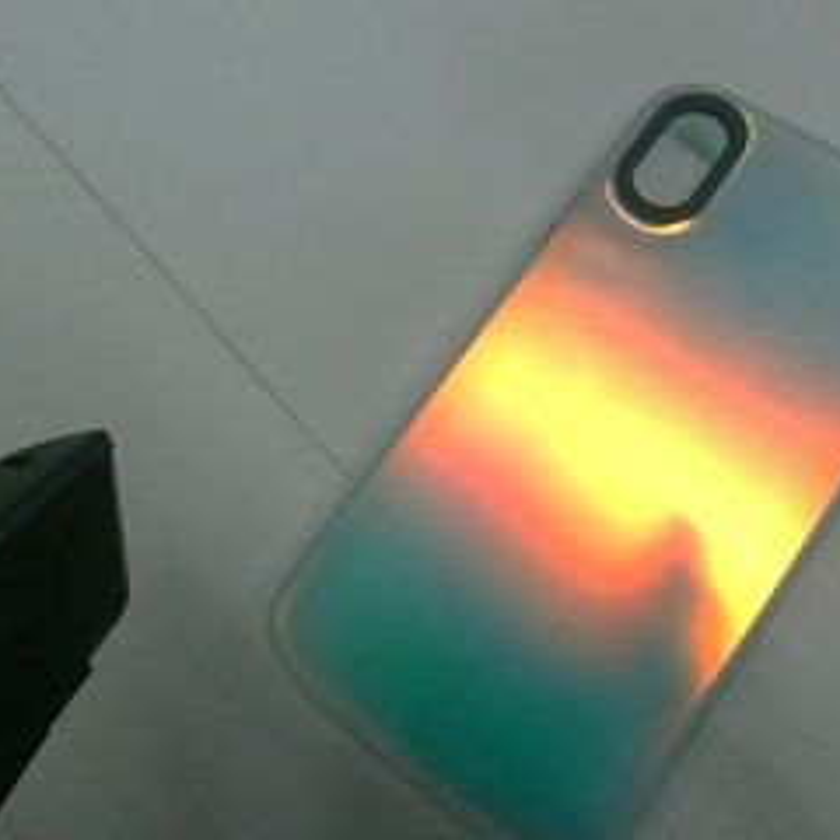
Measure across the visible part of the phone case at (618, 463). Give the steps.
Real size ≈ 15.7 cm
Opposite edges: (413, 776), (828, 144)
Size in the image = √((828 - 413)² + (776 - 144)²) = 756 px
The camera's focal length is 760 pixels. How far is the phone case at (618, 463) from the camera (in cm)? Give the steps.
Depth = focal length × real size / size in the image = 760 × 15.7 / 756 = 15.8 cm
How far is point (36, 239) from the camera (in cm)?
17.4
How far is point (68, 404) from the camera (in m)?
0.164
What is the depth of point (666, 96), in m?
0.171
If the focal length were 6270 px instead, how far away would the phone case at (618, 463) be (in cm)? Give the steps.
Depth = focal length × real size / size in the image = 6270 × 15.7 / 756 = 130.2 cm
